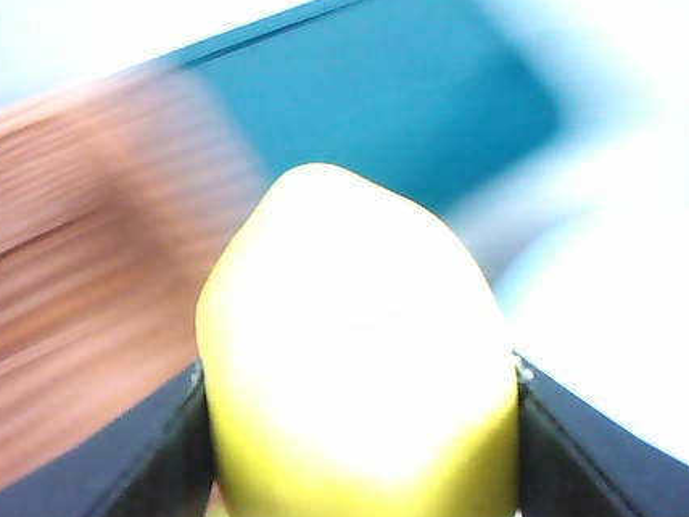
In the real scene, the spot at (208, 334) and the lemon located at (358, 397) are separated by 1 in, point to point.
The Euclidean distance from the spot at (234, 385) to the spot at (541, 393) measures 2 in.
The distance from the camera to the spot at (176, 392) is 5 in.
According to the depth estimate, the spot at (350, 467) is 4 in from the camera.
